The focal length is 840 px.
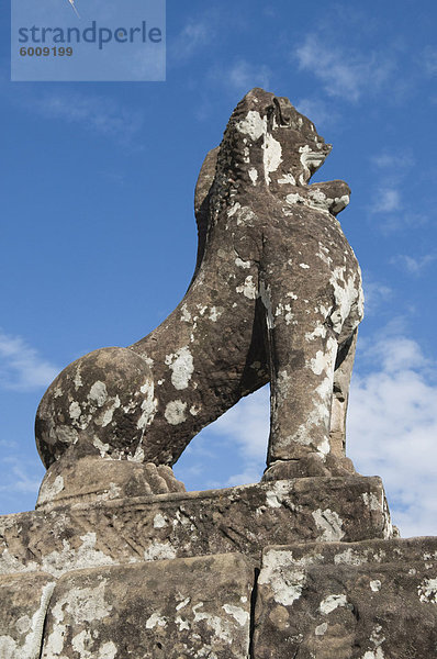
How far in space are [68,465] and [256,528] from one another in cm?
135

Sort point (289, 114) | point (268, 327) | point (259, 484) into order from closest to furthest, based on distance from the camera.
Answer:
point (259, 484) → point (268, 327) → point (289, 114)

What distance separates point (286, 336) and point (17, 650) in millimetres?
2205

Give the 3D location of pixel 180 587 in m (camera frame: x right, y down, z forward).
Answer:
(-0.17, 1.18, 3.83)

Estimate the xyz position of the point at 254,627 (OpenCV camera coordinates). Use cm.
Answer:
(16, 130, 365)

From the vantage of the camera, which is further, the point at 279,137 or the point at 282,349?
the point at 279,137

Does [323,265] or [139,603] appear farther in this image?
[323,265]

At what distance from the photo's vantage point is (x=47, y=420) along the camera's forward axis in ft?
16.9

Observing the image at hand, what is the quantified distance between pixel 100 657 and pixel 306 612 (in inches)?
39.3

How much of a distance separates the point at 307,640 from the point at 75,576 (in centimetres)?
127

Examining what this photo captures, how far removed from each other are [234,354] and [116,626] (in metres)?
1.94

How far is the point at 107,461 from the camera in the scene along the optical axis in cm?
483

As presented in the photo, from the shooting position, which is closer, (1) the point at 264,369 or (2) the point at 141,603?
(2) the point at 141,603

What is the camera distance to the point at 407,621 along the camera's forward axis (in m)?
3.40

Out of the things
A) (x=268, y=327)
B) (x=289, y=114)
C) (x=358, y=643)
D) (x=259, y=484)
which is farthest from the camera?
(x=289, y=114)

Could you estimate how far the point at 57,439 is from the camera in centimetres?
507

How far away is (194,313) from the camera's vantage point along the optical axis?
5.34 metres

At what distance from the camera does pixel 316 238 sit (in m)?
5.22

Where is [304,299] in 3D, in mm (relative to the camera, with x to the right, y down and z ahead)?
(511, -179, 4957)

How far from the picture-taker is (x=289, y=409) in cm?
467

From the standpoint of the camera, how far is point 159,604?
3.81 metres

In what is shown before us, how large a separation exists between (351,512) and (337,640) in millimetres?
660

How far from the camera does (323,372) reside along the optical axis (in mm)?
4809
